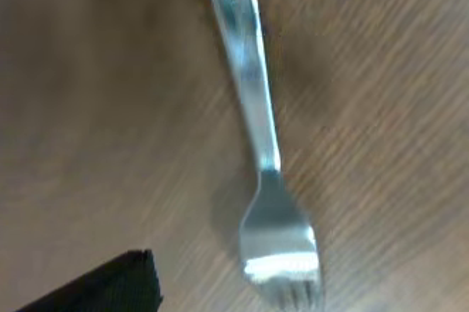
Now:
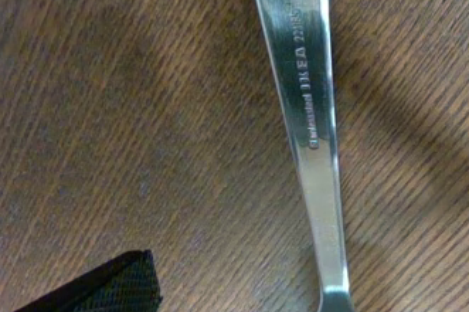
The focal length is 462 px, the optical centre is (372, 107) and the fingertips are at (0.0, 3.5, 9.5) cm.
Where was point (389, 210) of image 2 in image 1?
[311, 112]
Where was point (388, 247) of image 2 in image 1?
[313, 143]
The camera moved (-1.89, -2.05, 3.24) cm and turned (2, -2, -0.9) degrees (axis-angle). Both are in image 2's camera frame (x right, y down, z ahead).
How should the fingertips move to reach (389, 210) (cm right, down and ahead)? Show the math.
In image 1: (311, 112)
Lens distortion: small
With the camera's turn undone = (311, 112) rotated by (-2, 2, 0.9) degrees = (327, 127)
Parallax in y = 127 - 210 = -83 px
Pixels from centre = 127 - 107 = 20 px
Depth = (focal length × move down - pixels from centre × move ahead) / parallax = (462 × (-2.05) - 20 × 3.24) / (-83) = (-947.1 - 64.8) / (-83) = -1011.9 / (-83) = 12.2 cm
Right of the camera = (x - centre x) × depth / focal length = (389 - 372) × 12.2 / 462 = 0.4 cm
Down from the camera = (y - centre y) × depth / focal length = (210 - 107) × 12.2 / 462 = 2.7 cm
From the fingertips = (right, down, depth) - fingertips = (0.4, 2.7, 12.2) - (0.0, 3.5, 9.5) = (0.4, -0.8, 2.7) cm
Between the fingers? no
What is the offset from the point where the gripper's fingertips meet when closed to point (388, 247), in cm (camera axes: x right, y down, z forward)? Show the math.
In image 1: (313, 143)
Lens distortion: small
With the camera's turn undone = (313, 143) rotated by (-2, 2, 0.9) degrees = (328, 158)
Parallax in y = 158 - 247 = -89 px
Pixels from centre = 158 - 107 = 51 px
Depth = (focal length × move down - pixels from centre × move ahead) / parallax = (462 × (-2.05) - 51 × 3.24) / (-89) = (-947.1 - 165.24) / (-89) = -1112.34 / (-89) = 12.5 cm
Right of the camera = (x - centre x) × depth / focal length = (388 - 372) × 12.5 / 462 = 0.4 cm
Down from the camera = (y - centre y) × depth / focal length = (247 - 107) × 12.5 / 462 = 3.8 cm
From the fingertips = (right, down, depth) - fingertips = (0.4, 3.8, 12.5) - (0.0, 3.5, 9.5) = (0.4, 0.3, 3.0) cm
Between the fingers? no
